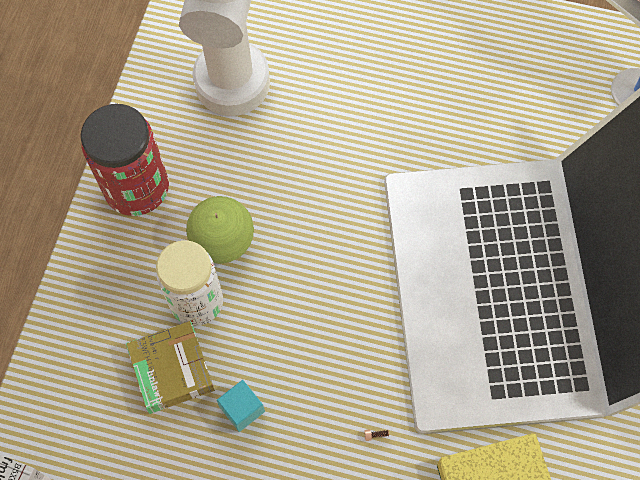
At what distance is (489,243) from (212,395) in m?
0.373

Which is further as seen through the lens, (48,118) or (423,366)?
(48,118)

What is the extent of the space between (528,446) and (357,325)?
0.783 ft

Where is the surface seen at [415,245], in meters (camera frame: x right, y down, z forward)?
(0.114, 0.007, 1.264)

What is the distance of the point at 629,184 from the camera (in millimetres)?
1166

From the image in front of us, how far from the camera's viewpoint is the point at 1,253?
2151 mm

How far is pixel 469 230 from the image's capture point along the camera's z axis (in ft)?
4.167

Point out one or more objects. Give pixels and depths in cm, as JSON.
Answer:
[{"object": "laptop", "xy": [523, 283], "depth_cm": 124.3}]

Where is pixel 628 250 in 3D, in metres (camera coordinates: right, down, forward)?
(0.339, 0.012, 1.161)

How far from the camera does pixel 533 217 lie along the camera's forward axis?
1274 millimetres

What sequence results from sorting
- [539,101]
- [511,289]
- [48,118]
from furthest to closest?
[48,118], [539,101], [511,289]

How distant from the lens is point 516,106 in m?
1.347

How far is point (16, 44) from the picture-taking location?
2.339m

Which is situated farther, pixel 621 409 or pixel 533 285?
pixel 533 285

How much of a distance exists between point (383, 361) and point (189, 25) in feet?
1.444

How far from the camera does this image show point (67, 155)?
2233mm

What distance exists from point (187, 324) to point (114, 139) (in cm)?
22.6

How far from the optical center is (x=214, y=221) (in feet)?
3.979
